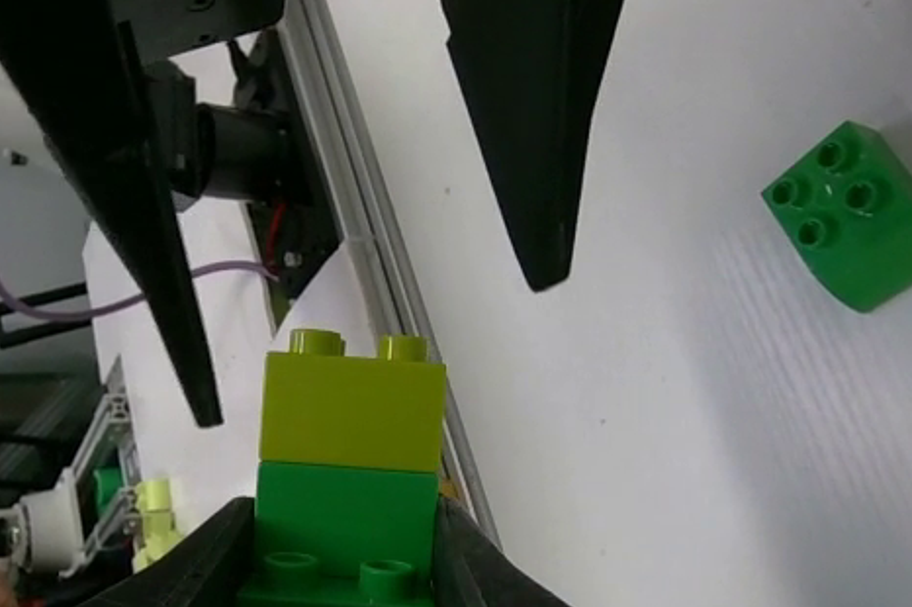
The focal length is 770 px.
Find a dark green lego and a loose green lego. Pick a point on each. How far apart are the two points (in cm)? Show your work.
Dark green lego: at (337, 566), depth ≈ 13.0 cm
Loose green lego: at (866, 214), depth ≈ 22.1 cm
Gap across the image ≈ 17.1 cm
Depth gap = 22.1 − 13.0 = 9.1 cm
Total distance = √(gap across the image² + depth gap²) = √(17.1² + 9.1²) = 19.4 cm
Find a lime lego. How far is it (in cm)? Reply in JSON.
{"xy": [353, 406], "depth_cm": 13.2}
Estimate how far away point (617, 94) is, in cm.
31.6
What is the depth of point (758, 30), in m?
0.265
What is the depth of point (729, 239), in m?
0.278
